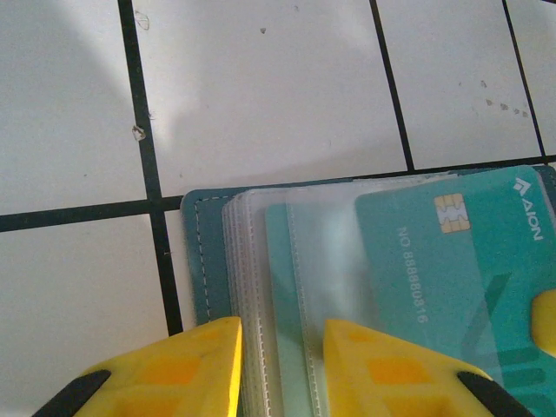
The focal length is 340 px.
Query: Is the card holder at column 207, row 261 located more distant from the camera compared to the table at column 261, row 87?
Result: No
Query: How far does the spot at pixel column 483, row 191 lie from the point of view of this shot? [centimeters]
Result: 9.2 centimeters or so.
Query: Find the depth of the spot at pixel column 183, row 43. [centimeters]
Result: Somewhere near 10.7 centimeters.
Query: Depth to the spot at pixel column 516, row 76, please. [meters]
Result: Around 0.183 meters.
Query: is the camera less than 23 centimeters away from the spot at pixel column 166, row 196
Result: Yes
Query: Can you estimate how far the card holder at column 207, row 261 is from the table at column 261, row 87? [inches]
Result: Somewhere around 2.4 inches.
